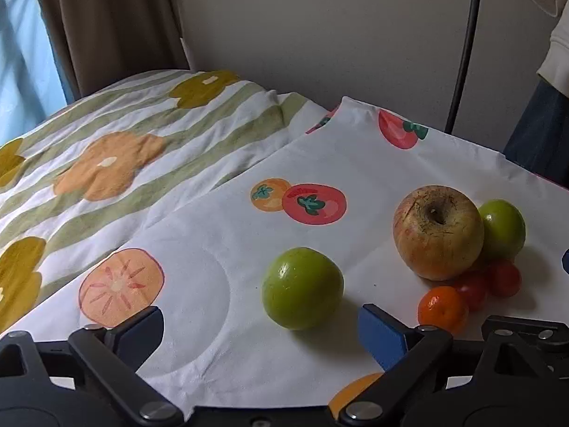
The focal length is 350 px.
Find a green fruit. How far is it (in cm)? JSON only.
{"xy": [302, 288], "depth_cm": 21.7}
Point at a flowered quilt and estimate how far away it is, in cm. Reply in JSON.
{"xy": [80, 168], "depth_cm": 76.7}
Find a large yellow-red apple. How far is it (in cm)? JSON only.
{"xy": [437, 232], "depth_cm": 22.2}
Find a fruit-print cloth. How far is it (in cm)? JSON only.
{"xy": [361, 158], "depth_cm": 37.5}
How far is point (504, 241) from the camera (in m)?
0.228
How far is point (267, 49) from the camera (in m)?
1.045
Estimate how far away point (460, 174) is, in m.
0.315
